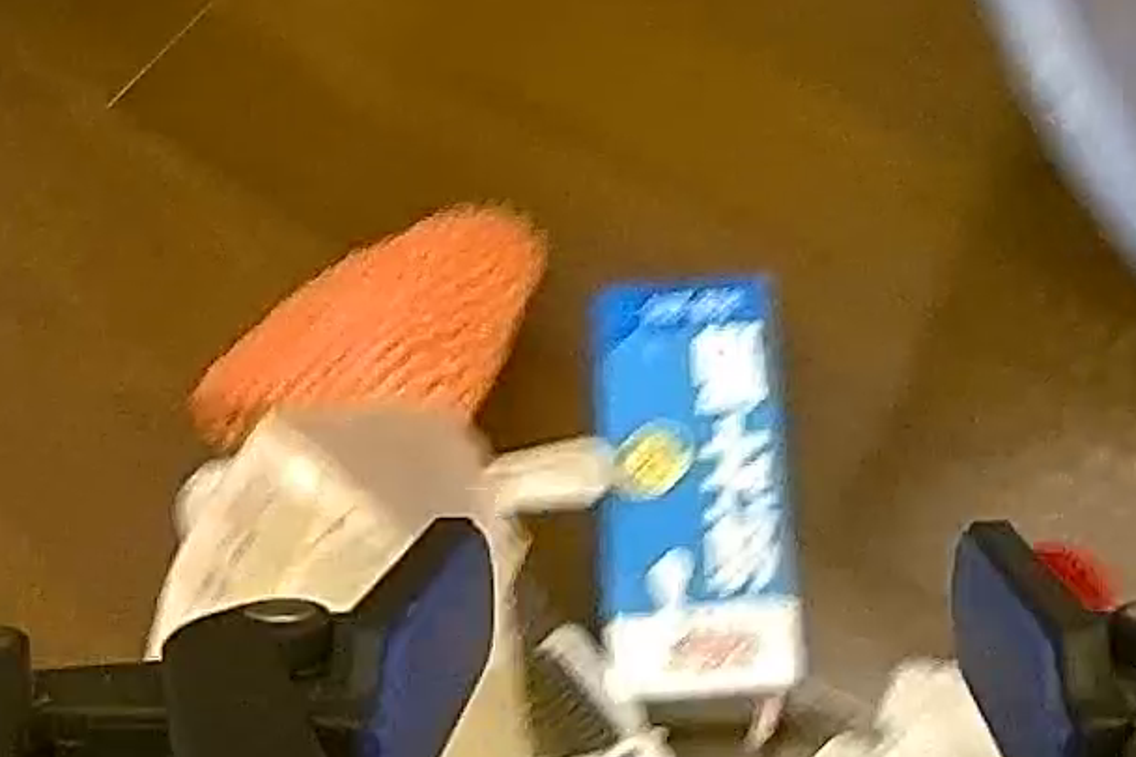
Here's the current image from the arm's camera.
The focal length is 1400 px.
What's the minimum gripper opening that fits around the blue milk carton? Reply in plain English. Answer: 49 mm, roughly.
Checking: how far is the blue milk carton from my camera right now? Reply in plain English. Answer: It's about 357 mm away.
